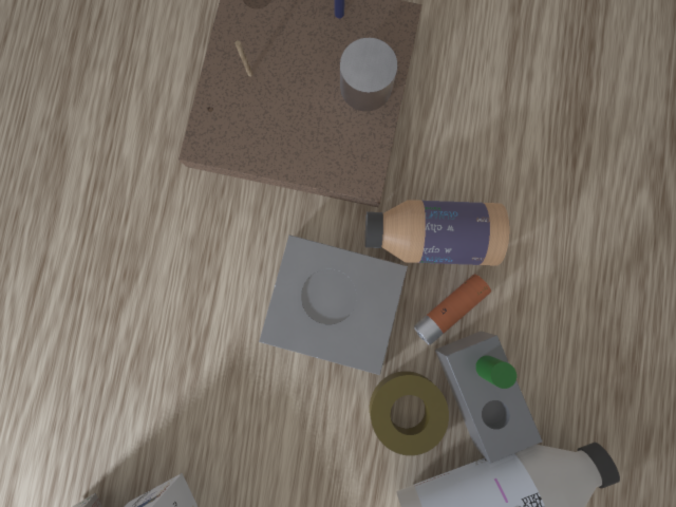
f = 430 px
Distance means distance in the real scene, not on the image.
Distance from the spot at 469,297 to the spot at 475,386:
7 cm
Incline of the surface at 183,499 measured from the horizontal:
90 deg
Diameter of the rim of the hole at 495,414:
2 cm
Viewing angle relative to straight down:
6 deg
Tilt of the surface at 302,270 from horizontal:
0 deg
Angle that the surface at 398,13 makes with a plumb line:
90 deg
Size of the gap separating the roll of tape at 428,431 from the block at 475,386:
1 cm
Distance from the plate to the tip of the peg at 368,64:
4 cm
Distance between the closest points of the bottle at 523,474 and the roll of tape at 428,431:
2 cm
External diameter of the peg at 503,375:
2 cm
